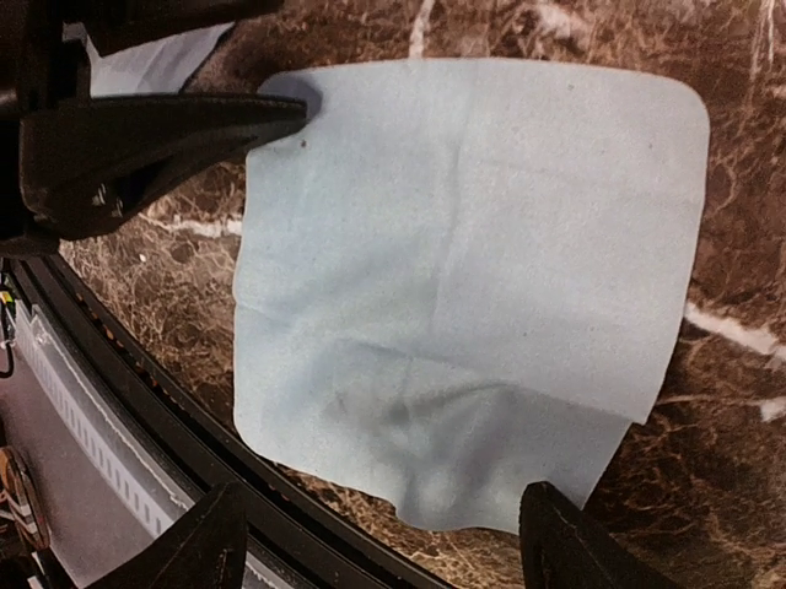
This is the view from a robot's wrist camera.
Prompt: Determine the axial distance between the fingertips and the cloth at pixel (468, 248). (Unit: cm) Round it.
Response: 4 cm

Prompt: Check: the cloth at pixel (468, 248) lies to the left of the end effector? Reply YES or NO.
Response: NO

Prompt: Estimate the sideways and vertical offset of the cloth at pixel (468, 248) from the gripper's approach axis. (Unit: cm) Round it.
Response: right: 2 cm and up: 5 cm

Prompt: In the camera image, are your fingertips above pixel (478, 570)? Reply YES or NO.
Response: YES

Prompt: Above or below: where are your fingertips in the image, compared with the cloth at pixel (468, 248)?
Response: below

